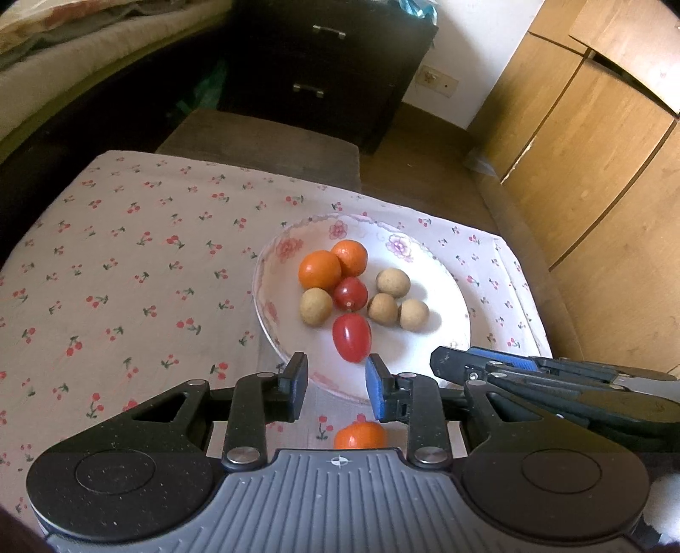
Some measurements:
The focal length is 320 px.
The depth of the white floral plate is 9.6 inches.
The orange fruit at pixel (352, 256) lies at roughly 10.5 inches from the camera.
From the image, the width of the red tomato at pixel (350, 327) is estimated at 1.1 inches.
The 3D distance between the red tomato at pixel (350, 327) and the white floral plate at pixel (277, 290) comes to 2.5 inches.
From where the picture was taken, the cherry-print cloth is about 8.3 inches away.
